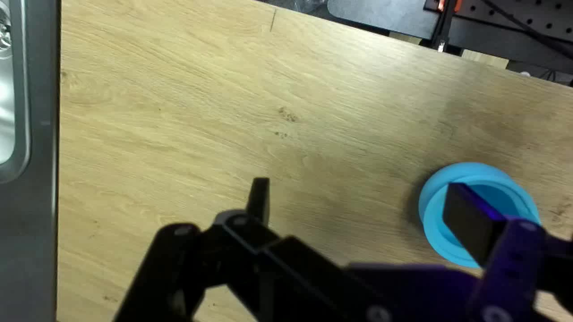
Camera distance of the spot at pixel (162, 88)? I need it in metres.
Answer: 0.435 metres.
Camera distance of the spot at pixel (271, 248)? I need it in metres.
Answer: 0.093 metres.
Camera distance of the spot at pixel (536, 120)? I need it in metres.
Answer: 0.344 metres.
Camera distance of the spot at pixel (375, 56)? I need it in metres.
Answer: 0.364 metres.
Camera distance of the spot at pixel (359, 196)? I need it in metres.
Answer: 0.413 metres.
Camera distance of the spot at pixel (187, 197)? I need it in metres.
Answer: 0.471 metres.
